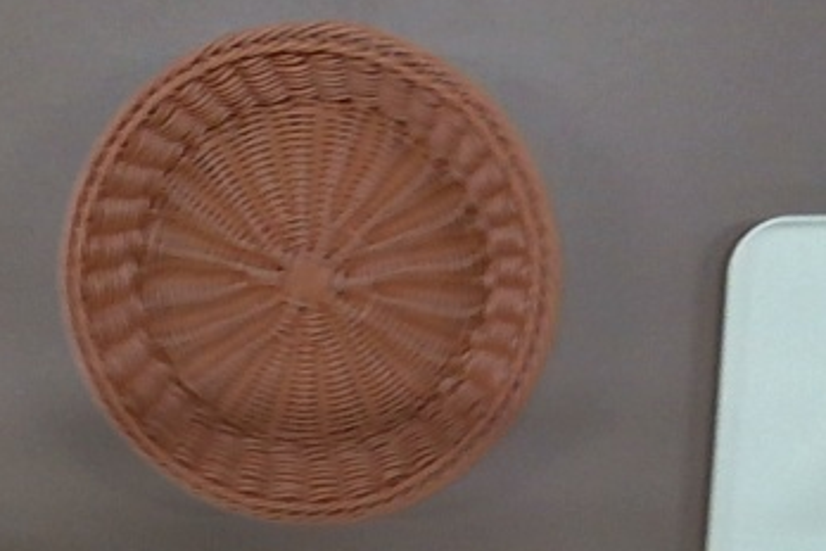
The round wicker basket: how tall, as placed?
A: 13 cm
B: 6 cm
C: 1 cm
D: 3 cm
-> B
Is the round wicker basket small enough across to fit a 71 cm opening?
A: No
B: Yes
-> B
